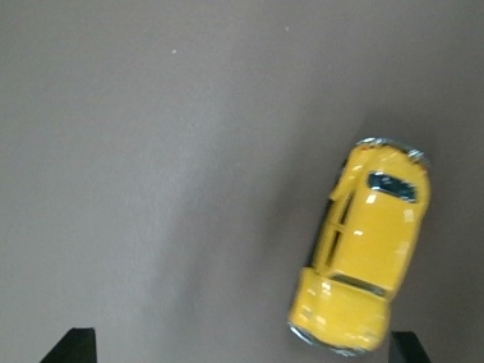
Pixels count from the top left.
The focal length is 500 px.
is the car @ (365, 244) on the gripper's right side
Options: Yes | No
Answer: Yes
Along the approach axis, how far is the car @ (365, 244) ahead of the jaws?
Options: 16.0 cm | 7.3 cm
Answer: 7.3 cm
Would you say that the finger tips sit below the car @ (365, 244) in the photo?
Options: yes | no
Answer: yes
